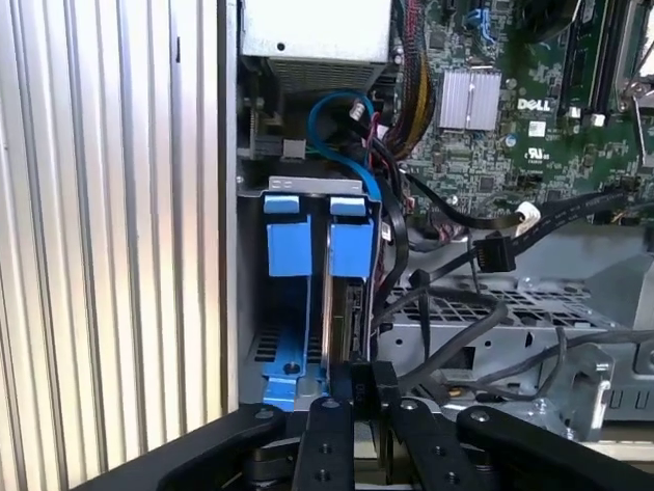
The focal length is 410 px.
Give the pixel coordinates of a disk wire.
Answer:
[371,380]

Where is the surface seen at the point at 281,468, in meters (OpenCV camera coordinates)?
(-0.011, 0.055, 0.101)

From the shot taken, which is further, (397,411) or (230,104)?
(230,104)

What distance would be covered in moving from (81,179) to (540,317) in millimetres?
375

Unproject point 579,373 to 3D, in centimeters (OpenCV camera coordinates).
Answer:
(14.8, 7.5, 23.7)

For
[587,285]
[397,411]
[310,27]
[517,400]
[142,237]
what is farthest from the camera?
[142,237]

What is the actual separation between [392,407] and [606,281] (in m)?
0.266

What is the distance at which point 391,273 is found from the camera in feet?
0.807

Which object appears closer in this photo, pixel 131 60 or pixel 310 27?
pixel 310 27

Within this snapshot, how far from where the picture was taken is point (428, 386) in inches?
10.42

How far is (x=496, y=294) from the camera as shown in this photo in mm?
344

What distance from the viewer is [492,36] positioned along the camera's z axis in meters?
0.307

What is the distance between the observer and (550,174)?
0.331m

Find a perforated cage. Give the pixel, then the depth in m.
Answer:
[513,308], 0.307 m

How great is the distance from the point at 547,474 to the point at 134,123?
351 mm

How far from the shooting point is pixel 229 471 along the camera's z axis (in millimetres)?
97

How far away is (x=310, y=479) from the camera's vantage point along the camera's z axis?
0.077 m

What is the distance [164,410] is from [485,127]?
0.375 m

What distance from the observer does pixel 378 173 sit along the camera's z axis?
25.9cm
